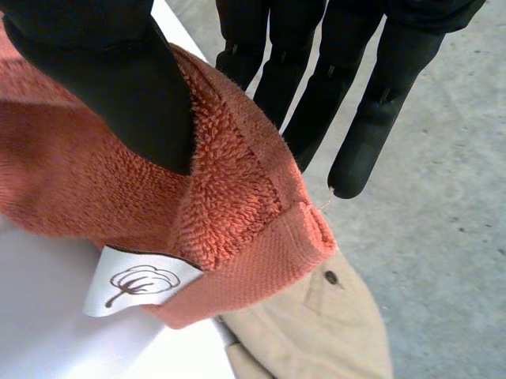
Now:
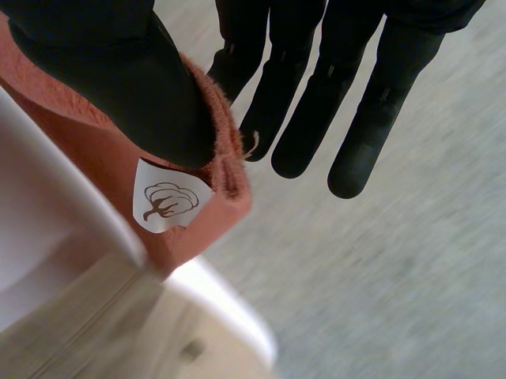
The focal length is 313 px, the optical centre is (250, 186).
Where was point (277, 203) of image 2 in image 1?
[393, 159]
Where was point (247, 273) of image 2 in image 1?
[347, 219]
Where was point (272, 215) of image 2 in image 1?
[384, 170]
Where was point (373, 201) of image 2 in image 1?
[499, 173]
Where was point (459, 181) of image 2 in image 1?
out of view
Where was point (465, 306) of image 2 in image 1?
out of view
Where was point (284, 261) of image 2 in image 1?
[386, 215]
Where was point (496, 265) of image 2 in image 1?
out of view
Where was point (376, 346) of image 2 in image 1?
[460, 309]
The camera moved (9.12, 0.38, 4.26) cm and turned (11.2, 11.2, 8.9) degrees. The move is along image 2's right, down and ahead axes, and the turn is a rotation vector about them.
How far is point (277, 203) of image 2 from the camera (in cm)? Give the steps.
Same point in image 1: (393, 159)
Lens distortion: small
Corrected for the turn = (393, 159) rotated by (-11.2, -11.2, -8.9) degrees = (323, 204)
Parallax in x = 323 − 277 = 46 px
Pixels from centre = 323 − 250 = 73 px
Depth = (focal length × move right − pixels from centre × move ahead) / parallax = (313 × 9.12 − 73 × 4.26) / 46 = (2854.56 − 310.98) / 46 = 2543.58 / 46 = 55.3 cm
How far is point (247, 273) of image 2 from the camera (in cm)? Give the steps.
Same point in image 1: (347, 219)
Lens distortion: small
Corrected for the turn = (347, 219) rotated by (-11.2, -11.2, -8.9) degrees = (294, 269)
Parallax in x = 294 − 247 = 47 px
Pixels from centre = 294 − 250 = 44 px
Depth = (focal length × move right − pixels from centre × move ahead) / parallax = (313 × 9.12 − 44 × 4.26) / 47 = (2854.56 − 187.44) / 47 = 2667.12 / 47 = 56.7 cm
